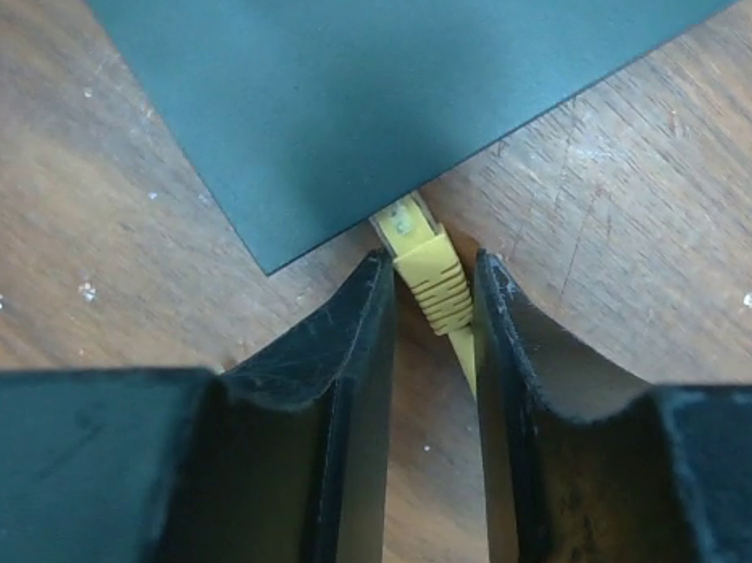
From fingertips to the yellow plug, what's the distance?
[A] 1.4 centimeters [B] 4.5 centimeters [C] 2.5 centimeters
A
